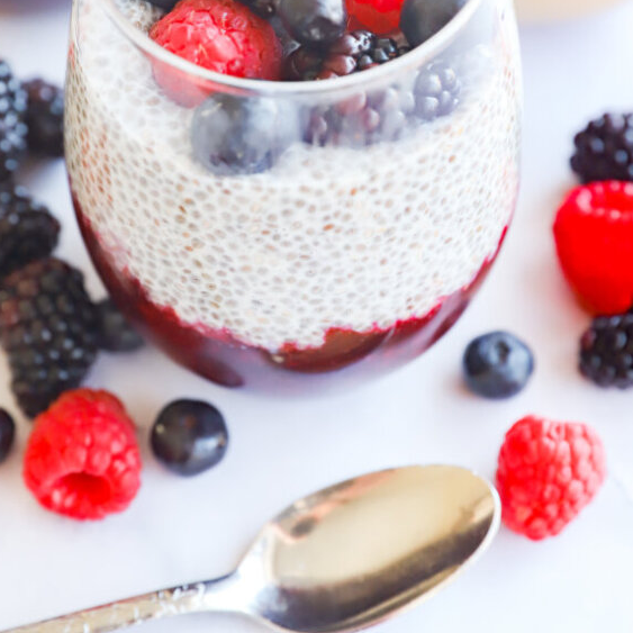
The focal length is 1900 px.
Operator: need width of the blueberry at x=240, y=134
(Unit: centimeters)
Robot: 1.6 cm
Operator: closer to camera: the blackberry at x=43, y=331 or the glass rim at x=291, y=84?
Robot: the glass rim
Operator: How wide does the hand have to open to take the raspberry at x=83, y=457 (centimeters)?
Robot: 2.1 cm
